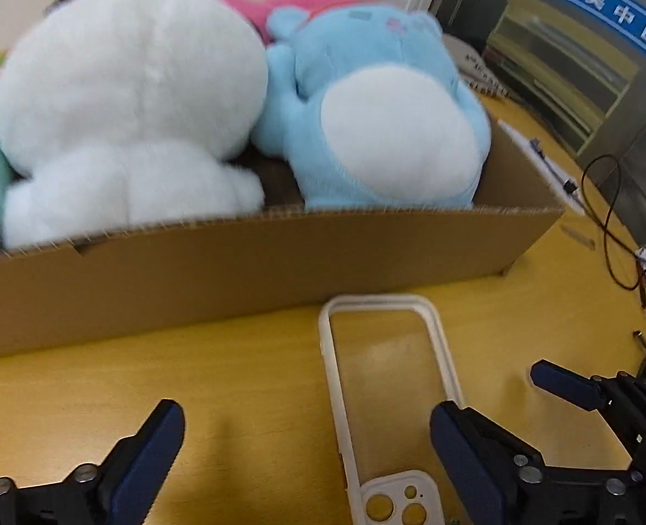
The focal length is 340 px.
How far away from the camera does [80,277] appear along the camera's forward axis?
10.0cm

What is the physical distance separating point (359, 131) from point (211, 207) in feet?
0.29

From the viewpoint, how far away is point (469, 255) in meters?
0.20

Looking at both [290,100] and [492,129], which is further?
[492,129]

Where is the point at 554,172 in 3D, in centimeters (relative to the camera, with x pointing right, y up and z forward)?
(36.8, 15.7, 43.6)

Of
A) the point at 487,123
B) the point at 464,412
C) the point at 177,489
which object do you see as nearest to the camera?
the point at 464,412

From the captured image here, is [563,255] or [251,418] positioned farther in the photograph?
[563,255]

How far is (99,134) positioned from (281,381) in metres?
0.15

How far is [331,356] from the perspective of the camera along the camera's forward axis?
7.04 inches

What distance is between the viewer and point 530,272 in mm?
275

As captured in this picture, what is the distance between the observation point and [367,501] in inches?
5.29

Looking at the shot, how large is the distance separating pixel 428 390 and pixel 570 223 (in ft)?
1.19

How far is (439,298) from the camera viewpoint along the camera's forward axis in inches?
8.83

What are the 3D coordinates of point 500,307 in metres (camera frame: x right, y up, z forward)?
(0.139, -0.031, 0.237)

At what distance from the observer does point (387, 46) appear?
0.582ft

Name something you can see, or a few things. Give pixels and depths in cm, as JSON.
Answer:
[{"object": "blue plush", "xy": [378, 112], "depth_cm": 17.4}, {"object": "cardboard box", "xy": [214, 271], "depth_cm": 12.9}, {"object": "white plush", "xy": [126, 107], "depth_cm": 11.2}]

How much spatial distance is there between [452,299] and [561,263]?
0.618 feet

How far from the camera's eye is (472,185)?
0.651ft
